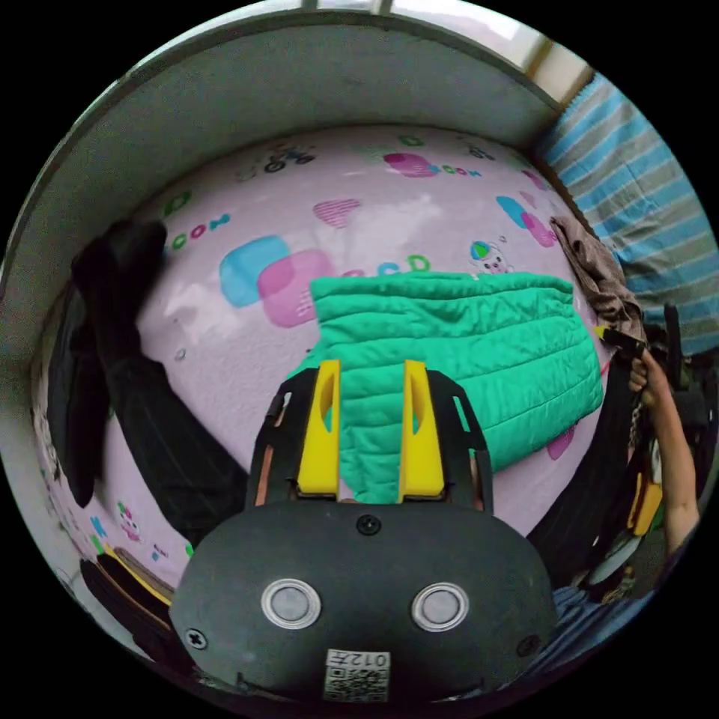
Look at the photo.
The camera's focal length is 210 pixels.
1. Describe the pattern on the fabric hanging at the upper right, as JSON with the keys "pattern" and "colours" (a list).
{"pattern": "stripes", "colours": ["blue", "grey"]}
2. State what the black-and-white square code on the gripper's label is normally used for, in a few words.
Being scanned to read stored information
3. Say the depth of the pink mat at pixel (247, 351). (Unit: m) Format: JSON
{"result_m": 0.247}
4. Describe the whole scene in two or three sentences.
A fisheye view shows a black gripper with yellow jaws over a green quilted item lying on a pale pink surface printed with cartoons, letters and coloured shapes. Dark clothing lies on the left, and a brown cloth and striped fabric are on the right. A person's arm reaches in at the right edge, holding a dark and yellow device.
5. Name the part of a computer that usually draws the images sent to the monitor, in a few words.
The graphics processor (GPU)
